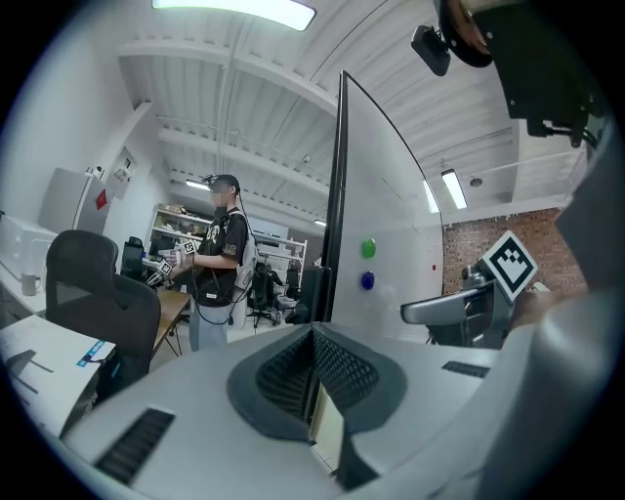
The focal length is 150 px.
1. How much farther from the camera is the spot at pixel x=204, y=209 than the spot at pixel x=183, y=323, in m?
2.03 m
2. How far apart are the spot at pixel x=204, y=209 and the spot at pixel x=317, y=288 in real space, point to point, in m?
4.87 m
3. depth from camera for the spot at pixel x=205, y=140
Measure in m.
1.83 m
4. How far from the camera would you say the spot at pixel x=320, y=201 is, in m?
3.86 m
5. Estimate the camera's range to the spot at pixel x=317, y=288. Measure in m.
0.16 m
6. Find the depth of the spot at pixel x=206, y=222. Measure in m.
3.18 m
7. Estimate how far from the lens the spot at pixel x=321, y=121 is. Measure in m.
1.59 m
